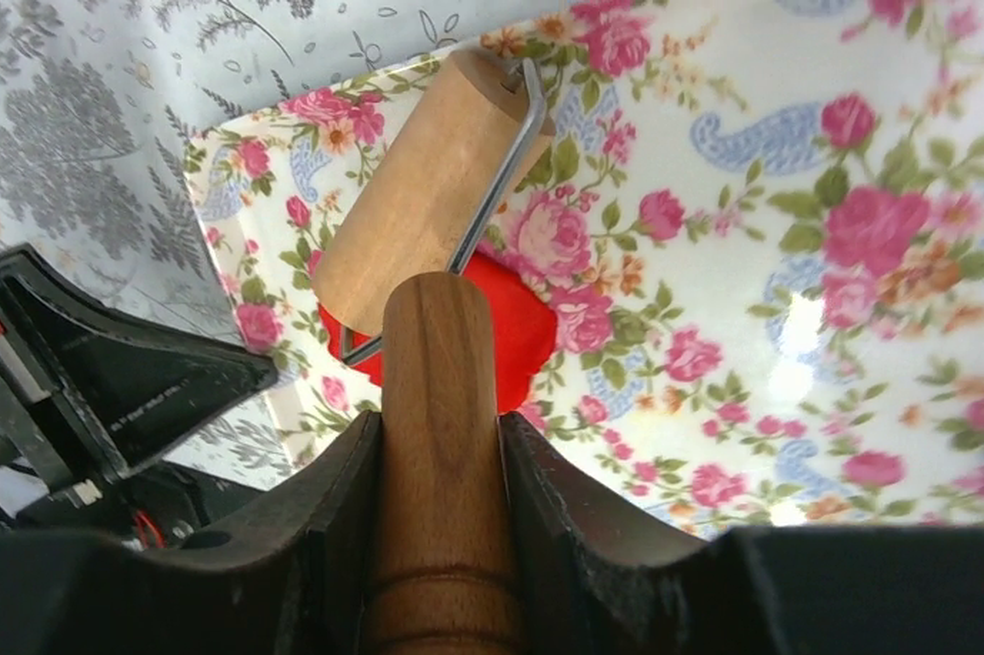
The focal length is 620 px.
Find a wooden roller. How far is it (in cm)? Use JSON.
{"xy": [402, 231], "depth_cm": 19.8}
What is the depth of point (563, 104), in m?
0.200
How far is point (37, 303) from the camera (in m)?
0.235
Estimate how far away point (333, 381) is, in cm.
31.0
